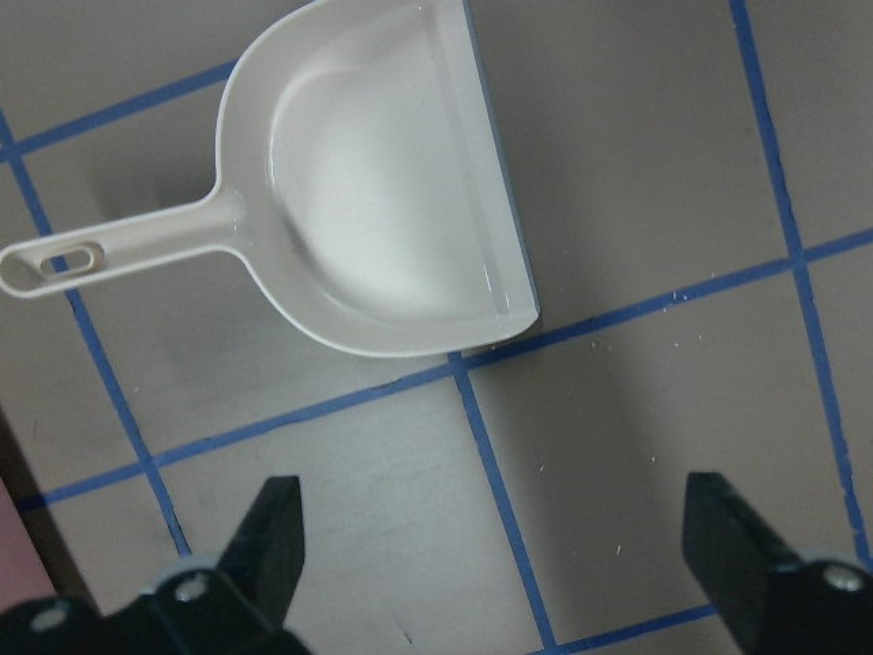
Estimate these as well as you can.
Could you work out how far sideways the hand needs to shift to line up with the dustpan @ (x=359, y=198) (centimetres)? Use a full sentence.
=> Measured sideways from the fingers, the position of the dustpan @ (x=359, y=198) is 7.6 cm to the left.
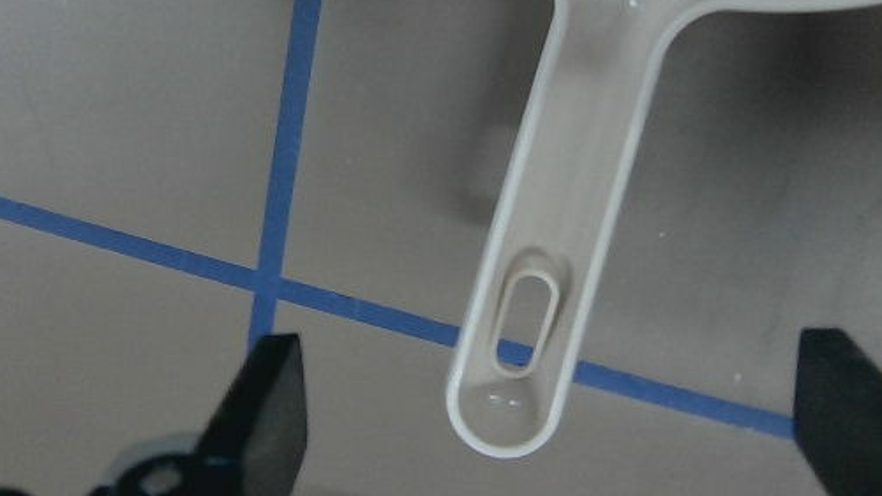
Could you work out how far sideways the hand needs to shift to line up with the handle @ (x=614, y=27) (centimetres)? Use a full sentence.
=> Measured sideways from the fingers, the position of the handle @ (x=614, y=27) is 1.9 cm to the right.
